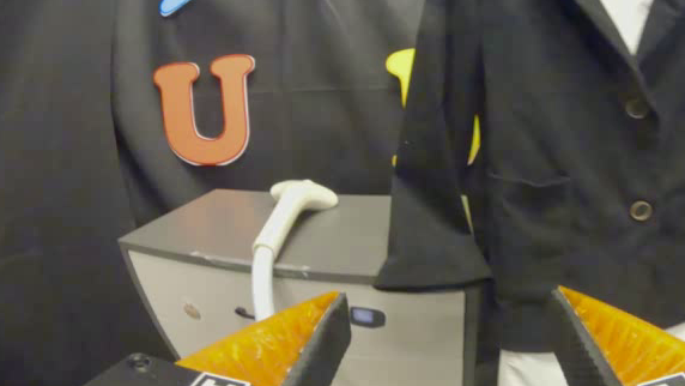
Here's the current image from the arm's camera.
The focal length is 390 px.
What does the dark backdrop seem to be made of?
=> Black fabric
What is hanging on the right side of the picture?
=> It is a black jacket with buttons down the front.
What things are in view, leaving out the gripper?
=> Jacket, cabinet, white curved object, colourful letters, black curtain
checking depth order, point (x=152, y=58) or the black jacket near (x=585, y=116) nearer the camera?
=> the black jacket near (x=585, y=116)
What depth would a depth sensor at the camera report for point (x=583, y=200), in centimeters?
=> 33.9 cm
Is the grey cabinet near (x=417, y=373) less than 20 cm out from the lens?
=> no
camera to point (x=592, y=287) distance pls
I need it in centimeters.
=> 34.9 cm
